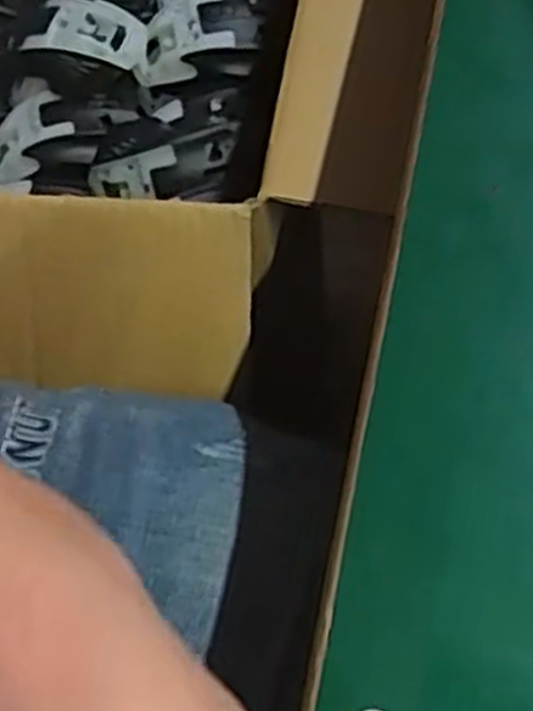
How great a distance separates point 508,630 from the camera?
235 mm

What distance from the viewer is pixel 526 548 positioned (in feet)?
0.789

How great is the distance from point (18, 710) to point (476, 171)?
223 mm

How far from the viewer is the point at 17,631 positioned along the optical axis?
12.3 cm

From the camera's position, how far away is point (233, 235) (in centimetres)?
45.8

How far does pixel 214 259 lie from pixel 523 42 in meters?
0.196

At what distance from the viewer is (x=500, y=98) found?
306 millimetres

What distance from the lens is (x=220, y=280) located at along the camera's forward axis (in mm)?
469

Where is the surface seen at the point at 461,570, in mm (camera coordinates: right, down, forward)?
(50, 54, 242)

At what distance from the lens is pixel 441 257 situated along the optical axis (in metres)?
0.280

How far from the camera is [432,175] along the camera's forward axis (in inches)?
11.67

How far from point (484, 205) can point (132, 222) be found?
220 millimetres

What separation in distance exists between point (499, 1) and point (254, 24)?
327 mm

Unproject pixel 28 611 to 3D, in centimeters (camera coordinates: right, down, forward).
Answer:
(-3.0, 3.2, 12.5)

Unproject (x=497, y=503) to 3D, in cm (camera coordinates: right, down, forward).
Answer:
(6.0, 3.8, 24.5)

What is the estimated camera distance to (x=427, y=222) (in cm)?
28.8

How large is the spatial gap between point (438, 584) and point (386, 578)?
0.013 m
